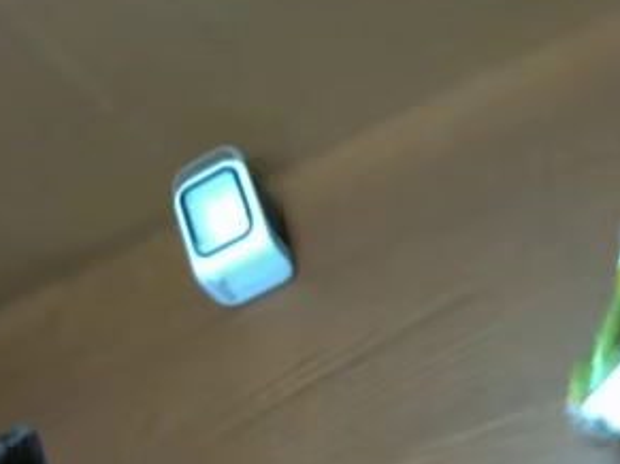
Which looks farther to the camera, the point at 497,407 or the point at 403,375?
the point at 403,375

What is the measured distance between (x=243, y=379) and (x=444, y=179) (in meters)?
0.282

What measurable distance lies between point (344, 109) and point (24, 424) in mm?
509

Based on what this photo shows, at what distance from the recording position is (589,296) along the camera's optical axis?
550 mm

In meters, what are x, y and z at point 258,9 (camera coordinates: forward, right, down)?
(0.676, -0.048, -0.217)

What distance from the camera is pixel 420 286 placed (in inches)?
25.26

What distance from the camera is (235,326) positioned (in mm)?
736

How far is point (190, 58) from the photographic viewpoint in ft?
2.343

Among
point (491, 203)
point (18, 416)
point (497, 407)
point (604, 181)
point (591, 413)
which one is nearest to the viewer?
point (591, 413)

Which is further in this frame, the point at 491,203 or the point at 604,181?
the point at 491,203

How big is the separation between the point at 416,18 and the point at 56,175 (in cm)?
44.4

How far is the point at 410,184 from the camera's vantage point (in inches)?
28.27

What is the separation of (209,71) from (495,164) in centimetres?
30.9

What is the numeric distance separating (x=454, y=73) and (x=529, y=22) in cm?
9.6

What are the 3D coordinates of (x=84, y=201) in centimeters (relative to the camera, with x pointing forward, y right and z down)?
(85.5, -26.6, -3.7)

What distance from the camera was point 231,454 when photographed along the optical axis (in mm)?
652

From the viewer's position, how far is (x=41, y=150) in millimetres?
792

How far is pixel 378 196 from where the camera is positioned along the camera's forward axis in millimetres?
730

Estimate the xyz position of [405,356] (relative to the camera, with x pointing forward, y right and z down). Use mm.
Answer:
(611, 86, 110)

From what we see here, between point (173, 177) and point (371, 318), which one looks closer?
point (371, 318)

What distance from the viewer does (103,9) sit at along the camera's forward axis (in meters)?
0.664

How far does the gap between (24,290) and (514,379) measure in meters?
0.695

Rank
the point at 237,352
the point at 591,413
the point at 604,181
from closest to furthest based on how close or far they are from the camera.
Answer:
the point at 591,413 < the point at 604,181 < the point at 237,352
